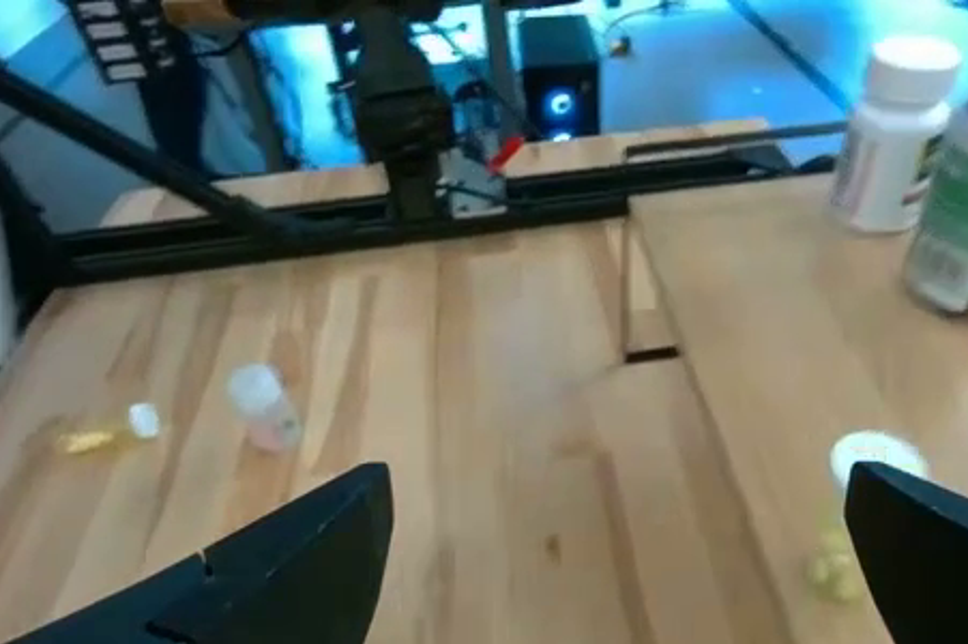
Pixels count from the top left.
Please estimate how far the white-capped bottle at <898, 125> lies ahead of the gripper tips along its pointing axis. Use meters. About 0.274 m
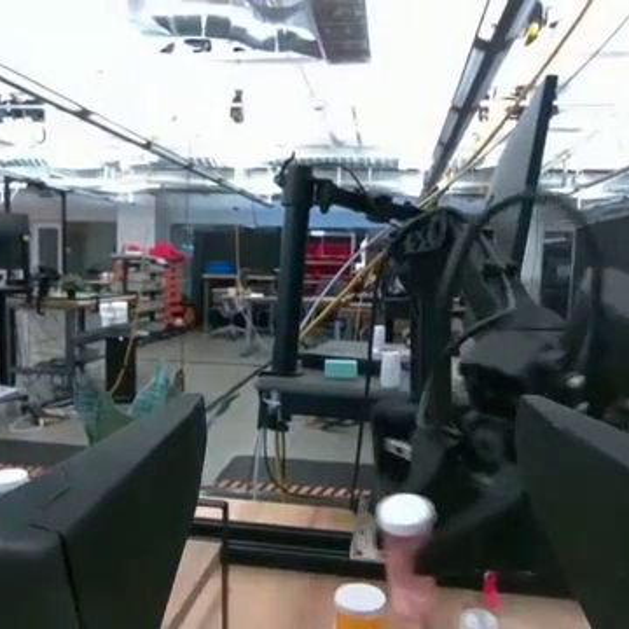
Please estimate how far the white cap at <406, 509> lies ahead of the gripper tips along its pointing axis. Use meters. About 0.140 m
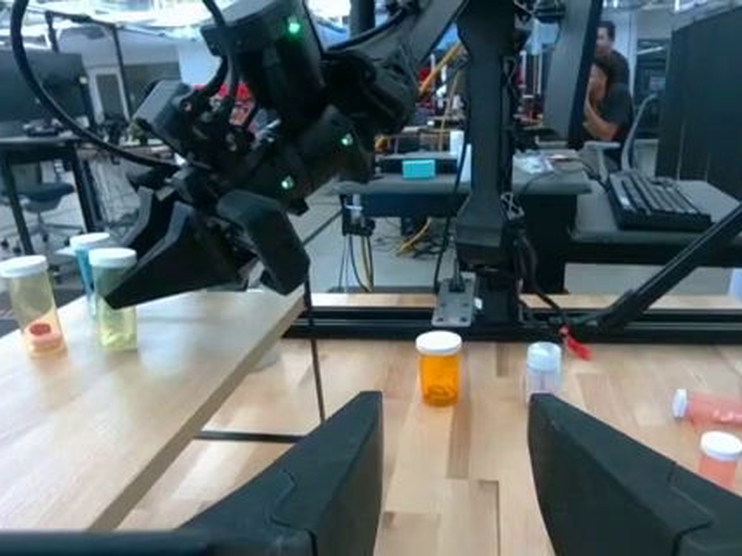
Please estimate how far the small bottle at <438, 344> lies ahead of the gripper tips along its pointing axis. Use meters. About 0.416 m
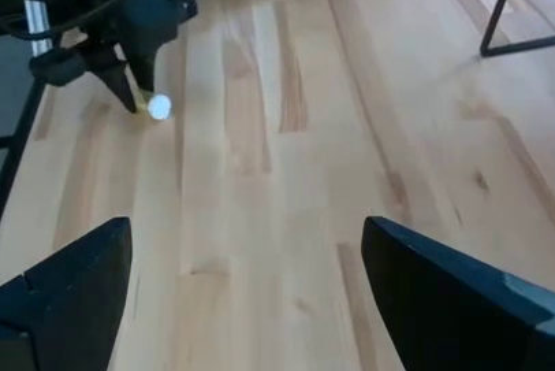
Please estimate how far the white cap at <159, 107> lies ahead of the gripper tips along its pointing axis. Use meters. About 0.385 m
